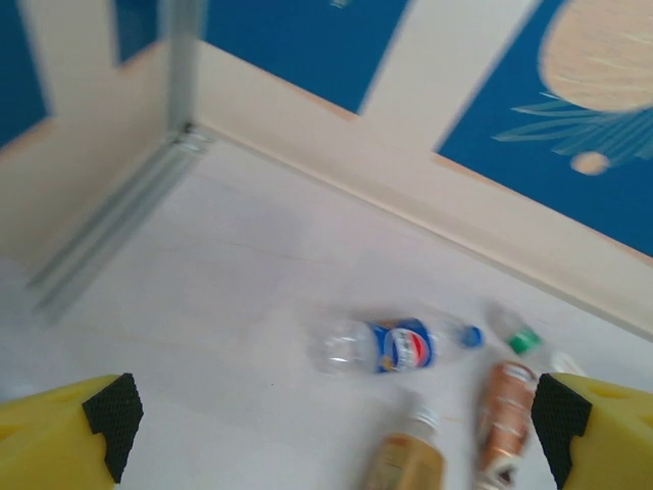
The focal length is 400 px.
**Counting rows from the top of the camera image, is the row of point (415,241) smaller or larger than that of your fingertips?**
The row number is smaller for point (415,241).

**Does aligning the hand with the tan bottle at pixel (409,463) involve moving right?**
yep

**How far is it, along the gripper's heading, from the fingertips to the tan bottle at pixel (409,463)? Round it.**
About 18 cm, forward only.

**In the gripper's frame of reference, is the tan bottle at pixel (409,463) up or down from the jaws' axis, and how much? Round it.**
Shift 28 cm down.

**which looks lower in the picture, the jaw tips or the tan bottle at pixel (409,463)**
The tan bottle at pixel (409,463) is lower in the picture.

